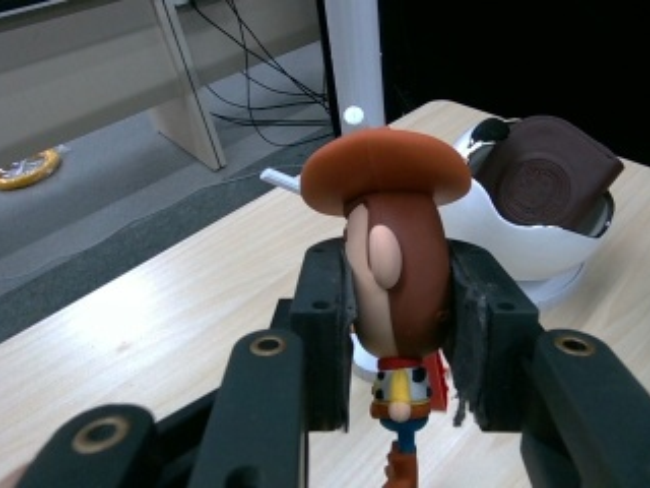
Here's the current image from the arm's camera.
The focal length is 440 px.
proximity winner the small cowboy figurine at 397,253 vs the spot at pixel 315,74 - the small cowboy figurine at 397,253
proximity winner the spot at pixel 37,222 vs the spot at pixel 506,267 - the spot at pixel 506,267
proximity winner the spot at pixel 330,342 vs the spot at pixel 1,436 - the spot at pixel 330,342
